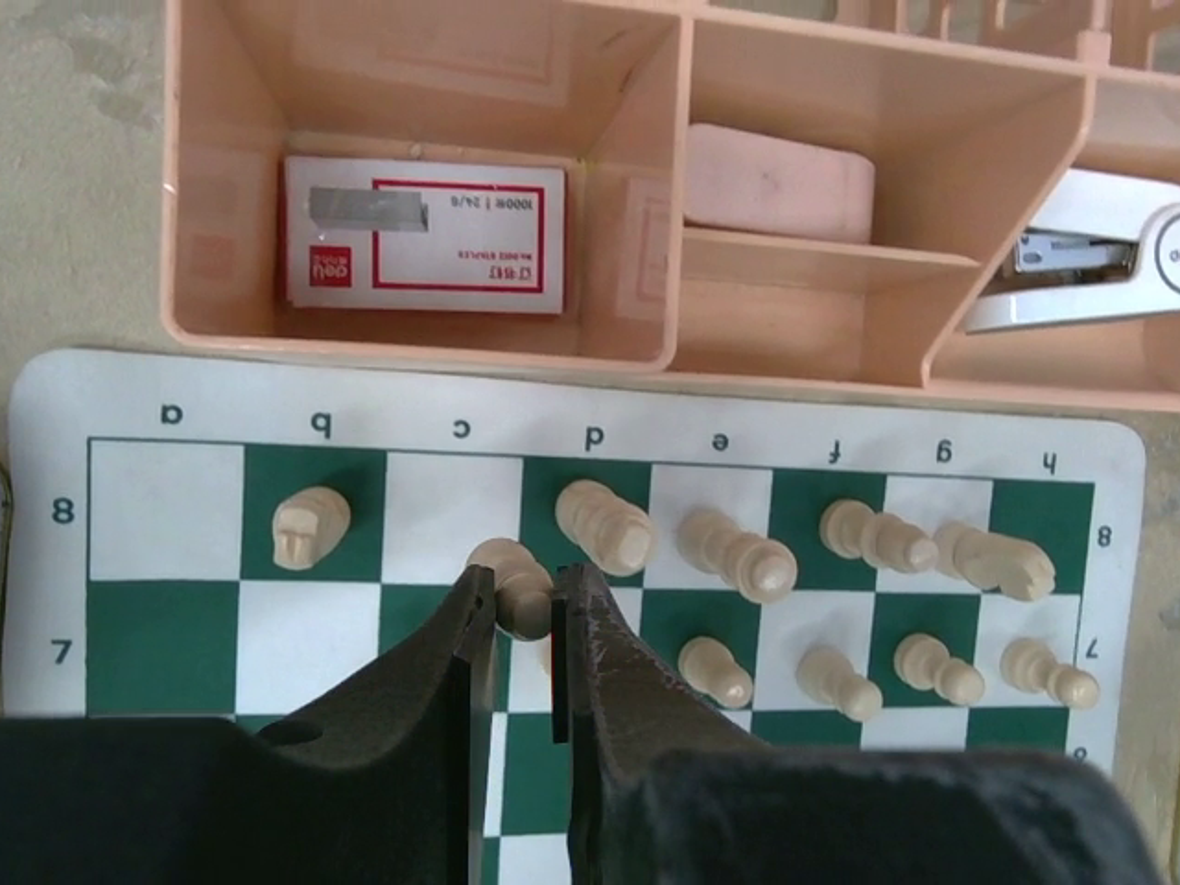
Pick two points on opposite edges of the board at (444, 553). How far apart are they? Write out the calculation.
True size ≈ 33.2 cm
Edge pixels: (14, 530), (1130, 591)
Apparent size = √((1130 − 14)² + (591 − 530)²) = 1118 px
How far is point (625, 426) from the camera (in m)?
0.226
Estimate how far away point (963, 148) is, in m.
0.177
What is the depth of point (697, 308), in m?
0.217
